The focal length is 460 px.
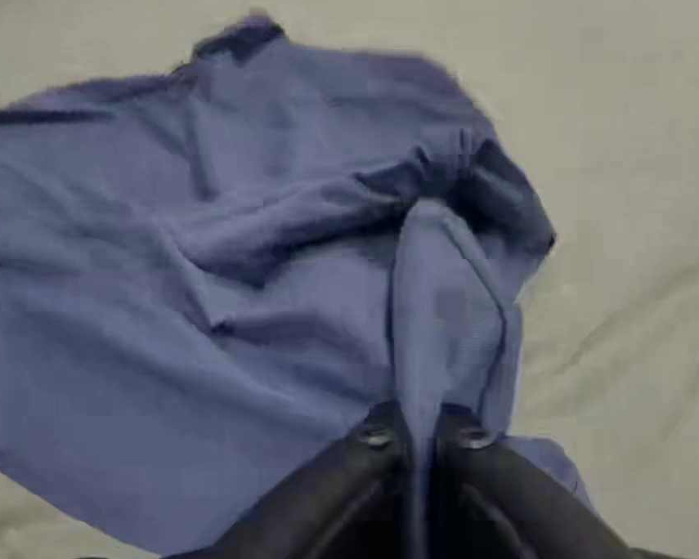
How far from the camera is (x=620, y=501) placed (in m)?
0.170

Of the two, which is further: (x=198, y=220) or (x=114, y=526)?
(x=198, y=220)

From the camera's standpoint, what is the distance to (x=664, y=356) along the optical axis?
203 millimetres

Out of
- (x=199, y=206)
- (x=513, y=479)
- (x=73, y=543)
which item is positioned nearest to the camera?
(x=513, y=479)

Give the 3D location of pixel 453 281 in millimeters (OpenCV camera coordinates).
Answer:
(51, 2, 226)

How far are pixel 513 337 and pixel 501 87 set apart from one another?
230 mm

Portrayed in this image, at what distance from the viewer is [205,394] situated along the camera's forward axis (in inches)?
8.91

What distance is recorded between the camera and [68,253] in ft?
0.913

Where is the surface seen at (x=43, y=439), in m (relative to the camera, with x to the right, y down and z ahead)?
(-0.171, 0.094, 0.219)

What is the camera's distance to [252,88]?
1.018 ft

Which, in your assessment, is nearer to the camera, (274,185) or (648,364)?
(648,364)

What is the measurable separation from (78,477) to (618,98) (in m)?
0.470

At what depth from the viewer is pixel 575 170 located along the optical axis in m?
0.283

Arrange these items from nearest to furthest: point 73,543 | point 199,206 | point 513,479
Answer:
point 513,479, point 73,543, point 199,206

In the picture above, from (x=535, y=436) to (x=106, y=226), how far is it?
282 millimetres

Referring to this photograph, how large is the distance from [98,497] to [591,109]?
426 mm

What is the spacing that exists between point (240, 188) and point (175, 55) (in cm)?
22.1

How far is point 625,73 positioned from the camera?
1.168 ft

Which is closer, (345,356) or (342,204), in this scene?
(345,356)

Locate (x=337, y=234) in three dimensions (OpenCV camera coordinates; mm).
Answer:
(-7, -26, 273)

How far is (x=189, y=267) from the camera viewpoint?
0.846ft

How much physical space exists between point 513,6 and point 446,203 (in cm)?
34.0

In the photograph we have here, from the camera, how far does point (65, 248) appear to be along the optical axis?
0.924 ft
